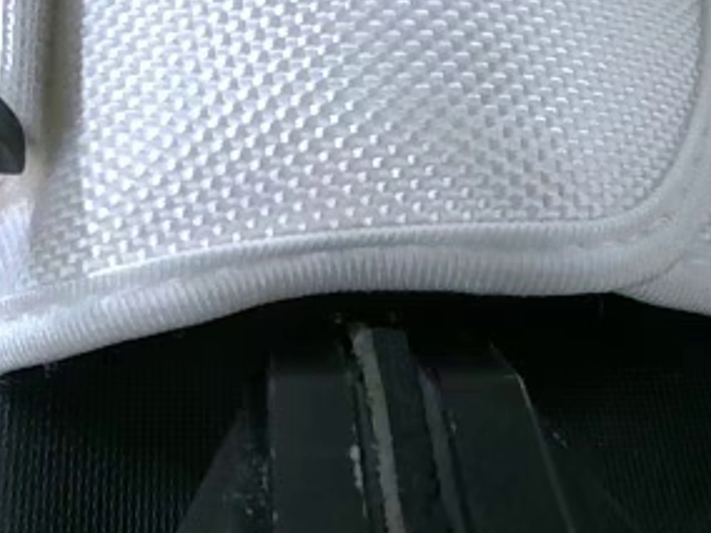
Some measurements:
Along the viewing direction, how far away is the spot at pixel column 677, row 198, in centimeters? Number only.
9.5
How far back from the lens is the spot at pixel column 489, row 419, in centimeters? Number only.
7.4
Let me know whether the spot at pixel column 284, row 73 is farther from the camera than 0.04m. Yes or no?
Yes.
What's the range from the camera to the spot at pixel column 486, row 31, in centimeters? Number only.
8.9
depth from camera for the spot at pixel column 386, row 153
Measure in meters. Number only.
0.081
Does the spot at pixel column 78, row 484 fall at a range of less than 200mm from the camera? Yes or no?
Yes.
